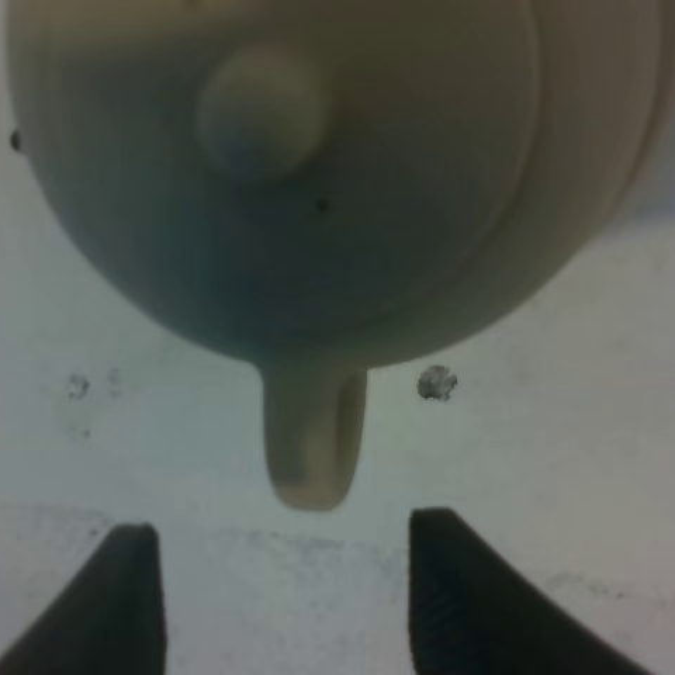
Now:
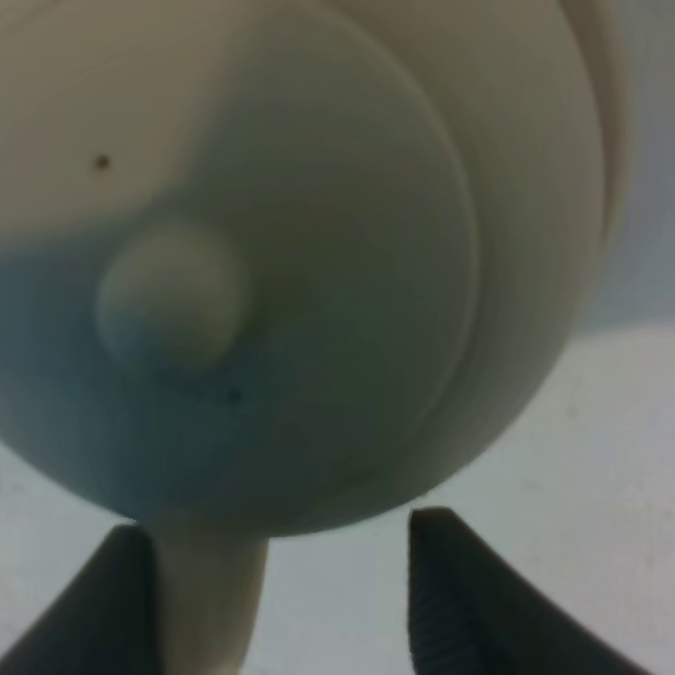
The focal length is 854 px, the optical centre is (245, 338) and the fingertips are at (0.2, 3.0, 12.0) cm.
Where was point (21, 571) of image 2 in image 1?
[145, 468]
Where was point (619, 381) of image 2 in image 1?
out of view
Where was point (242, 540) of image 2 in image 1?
[327, 365]
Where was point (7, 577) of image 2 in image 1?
[133, 474]
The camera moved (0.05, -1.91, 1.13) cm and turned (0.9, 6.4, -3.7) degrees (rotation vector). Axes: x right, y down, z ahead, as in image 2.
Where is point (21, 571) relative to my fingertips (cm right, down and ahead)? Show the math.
In image 1: (145, 468)
Lens distortion: small
Without the rotation = (145, 468) rotated by (-0.9, -6.4, 3.7) degrees = (37, 475)
Disparity in y = 475 - 571 = -96 px
Pixels from centre = 475 - 338 = 137 px
Depth = (focal length * move down - pixels from centre * move ahead) / disparity = (854 * (-1.91) - 137 * 1.13) / (-96) = (-1631.14 - 154.81) / (-96) = -1785.95 / (-96) = 18.6 cm
Right of the camera = (x - centre x) * depth / focal length = (21 - 245) * 18.6 / 854 = -4.9 cm
Down from the camera = (y - centre y) * depth / focal length = (571 - 338) * 18.6 / 854 = 5.1 cm
Offset = (right, down, depth) - fingertips = (-4.9, 5.1, 18.6) - (0.2, 3.0, 12.0) = (-5.1, 2.1, 6.6) cm
Between the fingers? no
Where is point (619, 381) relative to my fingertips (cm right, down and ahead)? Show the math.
In image 1: out of view, so can't triangulate
Estimated depth: about 15.3 cm
Right of the camera = (x - centre x) * depth / focal length = (619 - 245) * 15.3 / 854 = 6.7 cm
Down from the camera = (y - centre y) * depth / focal length = (381 - 338) * 15.3 / 854 = 0.8 cm
Offset = (right, down, depth) - fingertips = (6.7, 0.8, 15.3) - (0.2, 3.0, 12.0) = (6.5, -2.2, 3.3) cm
Between the fingers? no
